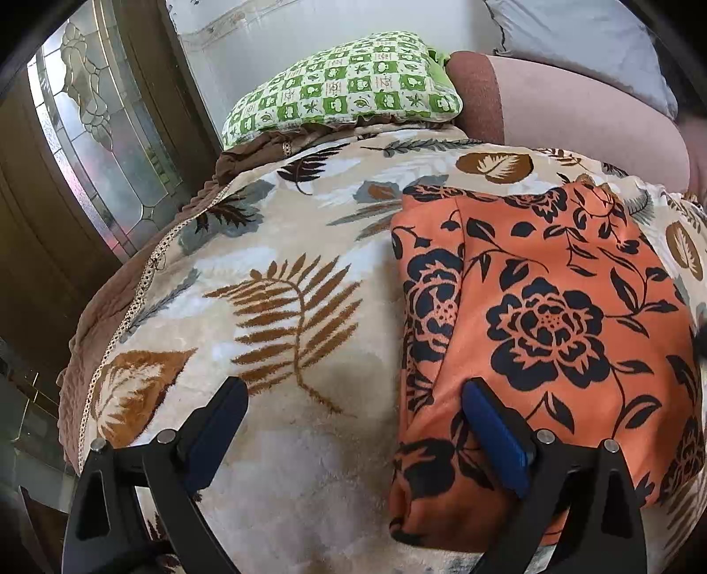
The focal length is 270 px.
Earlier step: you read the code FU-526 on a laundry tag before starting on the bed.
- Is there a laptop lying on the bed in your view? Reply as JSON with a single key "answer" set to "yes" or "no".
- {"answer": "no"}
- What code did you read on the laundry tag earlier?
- FU-526
- i need the depth for the green checked pillow at pixel (349,88)
Use centimetres.
- Seen from the camera, the green checked pillow at pixel (349,88) lies at a depth of 38.5 centimeters.
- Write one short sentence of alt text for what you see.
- Two black grippers reach over a bed with a leaf-patterned blanket and a folded orange floral cloth.
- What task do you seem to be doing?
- Folding an orange floral cloth on a bed
- Check the photo: how much farther is the cream blanket at pixel (309,247) than the surface at (304,307) (centimetres)?
- Relative to the camera, the cream blanket at pixel (309,247) is deeper than the surface at (304,307) by 5.8 centimeters.
- The surface at (251,361) or the surface at (461,442): which one is nearer the camera?
- In the comparison between the surface at (251,361) and the surface at (461,442), the closer to the camera is the surface at (461,442).
